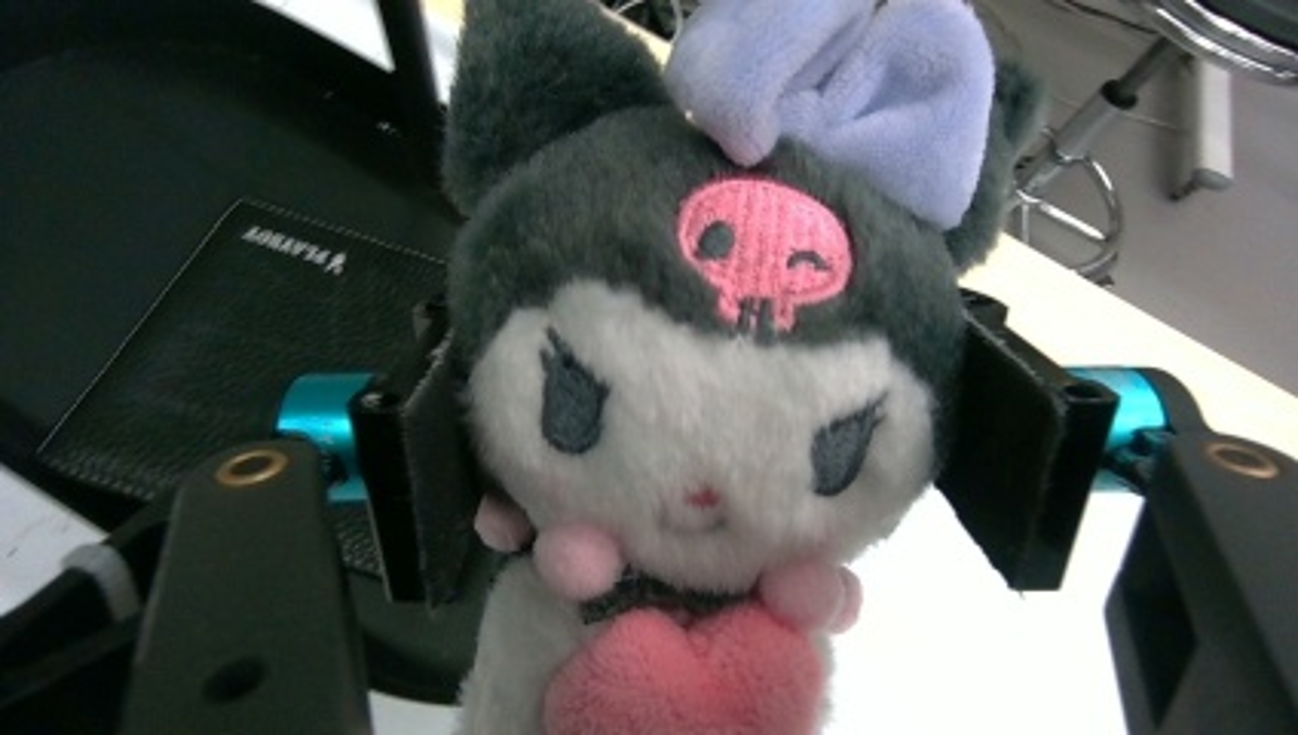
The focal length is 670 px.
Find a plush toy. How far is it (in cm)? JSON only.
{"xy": [733, 206], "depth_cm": 8.2}
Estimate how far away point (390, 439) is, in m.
0.075
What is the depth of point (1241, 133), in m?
1.434
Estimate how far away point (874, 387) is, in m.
0.081
